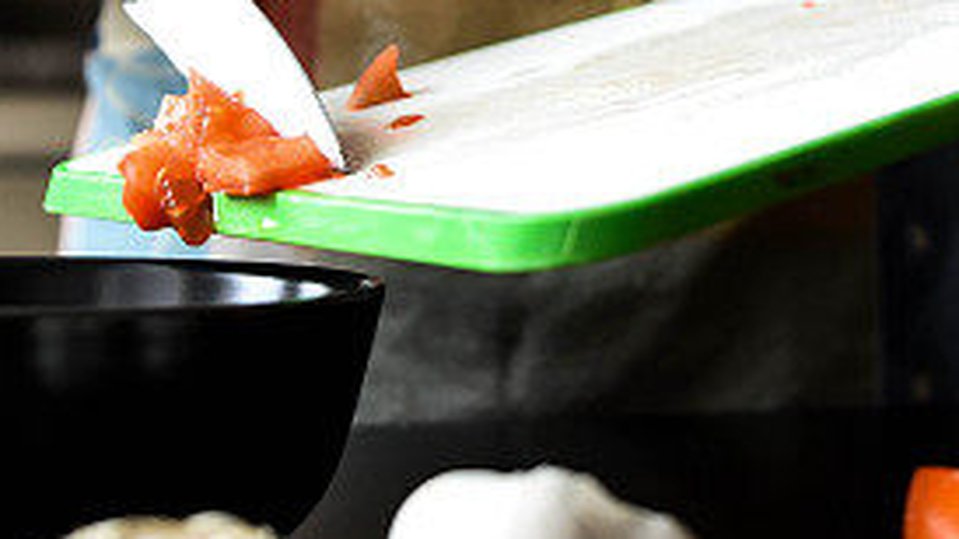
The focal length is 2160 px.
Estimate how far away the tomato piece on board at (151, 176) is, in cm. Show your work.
Edges: (149, 132), (144, 230)
Real size ≈ 2.5 cm
Apparent size = √((149 − 144)² + (230 − 132)²) = 98 px
Distance from the camera = focal length × real size ÷ apparent size = 2160 × 2.5 ÷ 98 = 55.1 cm
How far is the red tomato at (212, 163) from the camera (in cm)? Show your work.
Edges: (168, 97), (312, 183)
Real size ≈ 4.3 cm
Apparent size = √((312 − 168)² + (183 − 97)²) = 168 px
Distance from the camera = focal length × real size ÷ apparent size = 2160 × 4.3 ÷ 168 = 55.3 cm
